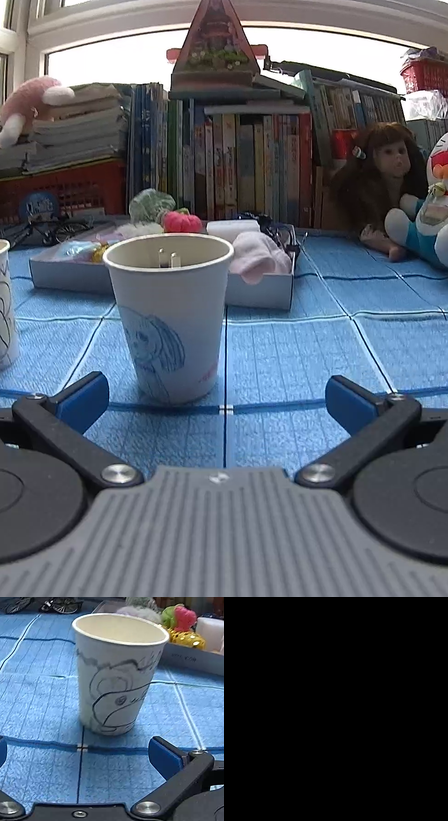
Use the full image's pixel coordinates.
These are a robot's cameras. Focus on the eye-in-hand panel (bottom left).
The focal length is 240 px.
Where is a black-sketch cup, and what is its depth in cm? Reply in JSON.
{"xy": [117, 674], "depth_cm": 17.0}
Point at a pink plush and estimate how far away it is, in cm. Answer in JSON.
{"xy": [185, 618], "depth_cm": 37.0}
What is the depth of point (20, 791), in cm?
15.0
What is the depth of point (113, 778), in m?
0.166
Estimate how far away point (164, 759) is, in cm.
11.5
